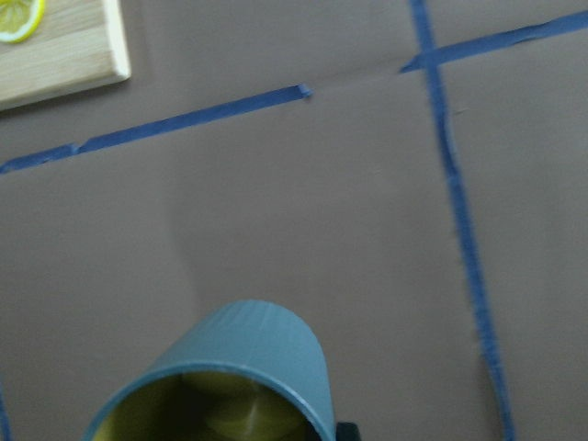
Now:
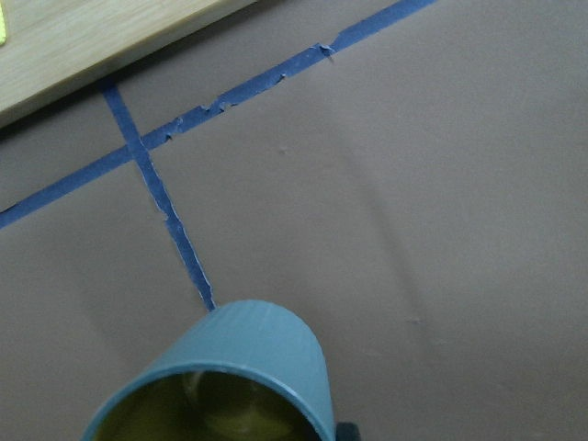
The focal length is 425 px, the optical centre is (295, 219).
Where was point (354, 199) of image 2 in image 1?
[130, 250]
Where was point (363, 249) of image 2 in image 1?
[129, 288]
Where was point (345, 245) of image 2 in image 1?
[118, 282]
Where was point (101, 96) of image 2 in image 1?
out of view
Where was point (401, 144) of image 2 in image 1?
[170, 219]
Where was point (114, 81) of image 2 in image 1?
out of view
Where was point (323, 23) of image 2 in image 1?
[135, 112]
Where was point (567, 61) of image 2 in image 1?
[299, 188]
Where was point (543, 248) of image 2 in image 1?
hidden
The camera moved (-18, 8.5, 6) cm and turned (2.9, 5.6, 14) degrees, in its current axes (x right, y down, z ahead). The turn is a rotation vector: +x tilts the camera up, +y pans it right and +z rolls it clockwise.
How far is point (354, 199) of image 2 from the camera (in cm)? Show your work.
Same point in image 1: (130, 250)
Lens distortion: small
Corrected for the turn = (130, 250) rotated by (-2.9, -5.6, -14) degrees = (95, 320)
Shift in x = 95 - 354 = -259 px
Pixels from centre = 95 - 295 = -200 px
Depth = (focal length · move right - pixels from centre · move ahead) / shift = (425 · (-18) - (-200) · 6) / (-259) = (-7650 - (-1200)) / (-259) = -6450 / (-259) = 24.9 cm
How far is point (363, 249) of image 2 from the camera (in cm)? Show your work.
Same point in image 1: (129, 288)
Lens distortion: small
Corrected for the turn = (129, 288) rotated by (-2.9, -5.6, -14) degrees = (103, 359)
Shift in x = 103 - 363 = -260 px
Pixels from centre = 103 - 295 = -192 px
Depth = (focal length · move right - pixels from centre · move ahead) / shift = (425 · (-18) - (-192) · 6) / (-260) = (-7650 - (-1152)) / (-260) = -6498 / (-260) = 25.0 cm
